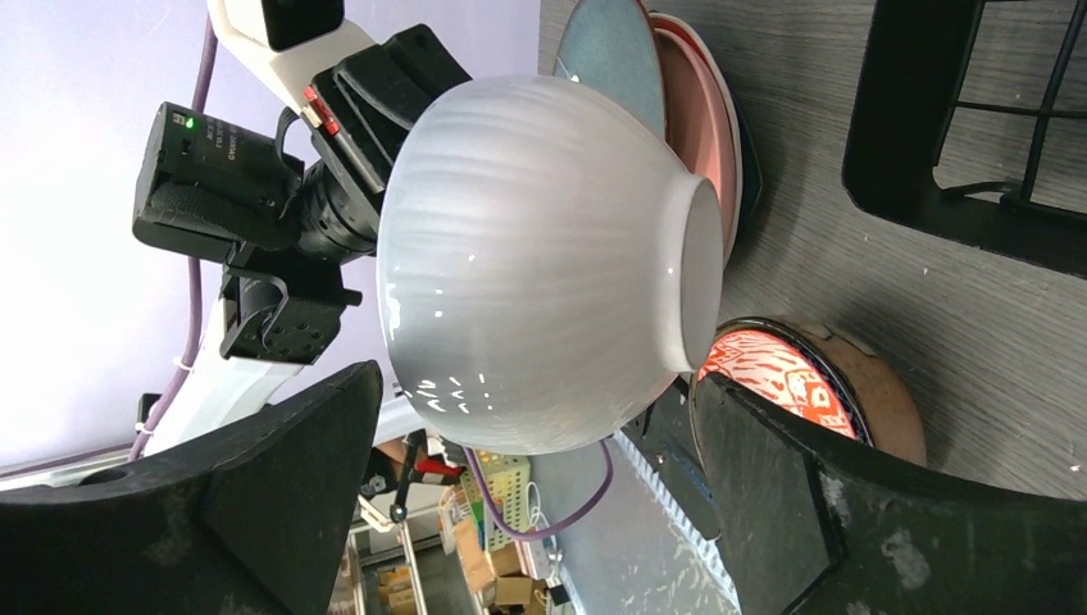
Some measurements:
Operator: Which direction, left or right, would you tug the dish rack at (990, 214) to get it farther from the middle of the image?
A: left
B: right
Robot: B
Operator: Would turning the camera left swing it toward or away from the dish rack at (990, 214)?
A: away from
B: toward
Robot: A
